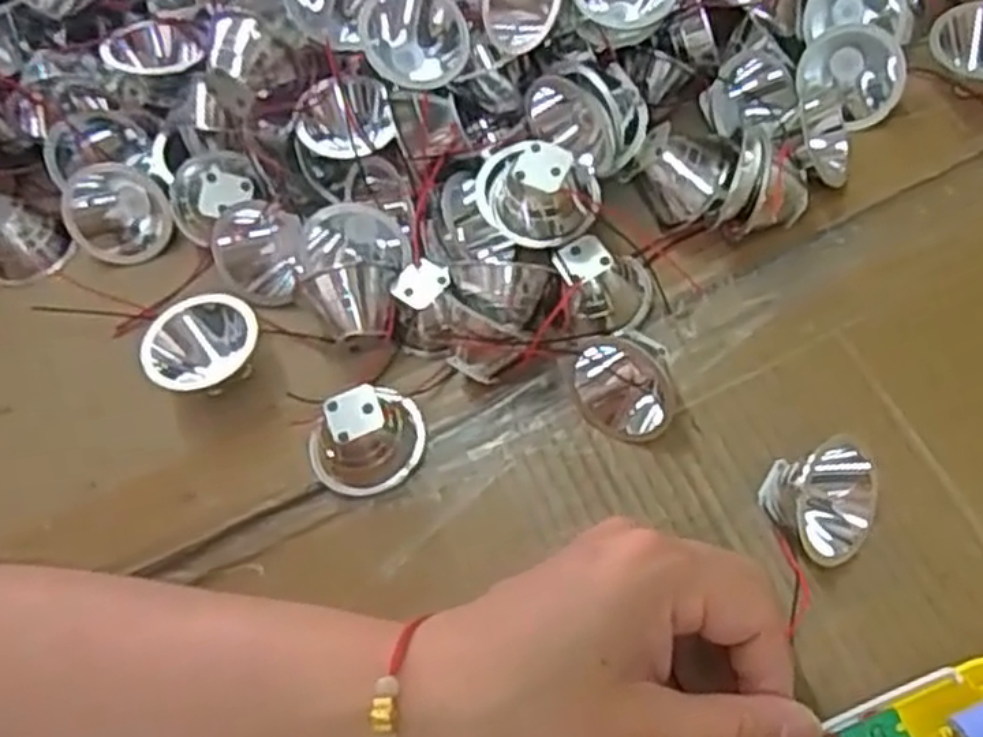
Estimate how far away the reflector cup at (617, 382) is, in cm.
34.8
